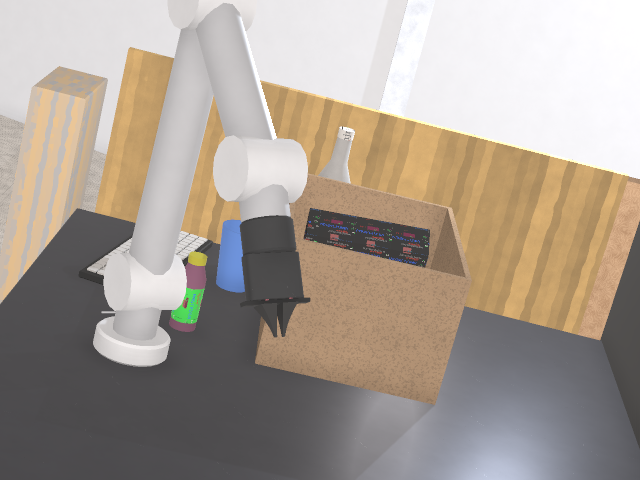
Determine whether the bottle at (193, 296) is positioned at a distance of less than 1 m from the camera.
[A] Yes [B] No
[B]

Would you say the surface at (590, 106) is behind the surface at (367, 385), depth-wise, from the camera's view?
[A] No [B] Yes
[B]

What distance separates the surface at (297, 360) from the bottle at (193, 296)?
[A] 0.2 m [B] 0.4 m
[A]

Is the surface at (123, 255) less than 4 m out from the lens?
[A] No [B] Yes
[B]

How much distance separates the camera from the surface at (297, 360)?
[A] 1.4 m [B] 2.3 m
[B]

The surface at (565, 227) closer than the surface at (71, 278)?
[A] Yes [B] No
[B]

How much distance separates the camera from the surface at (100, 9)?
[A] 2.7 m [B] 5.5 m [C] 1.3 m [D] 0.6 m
[B]

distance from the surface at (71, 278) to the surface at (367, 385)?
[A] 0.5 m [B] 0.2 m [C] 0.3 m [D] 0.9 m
[A]

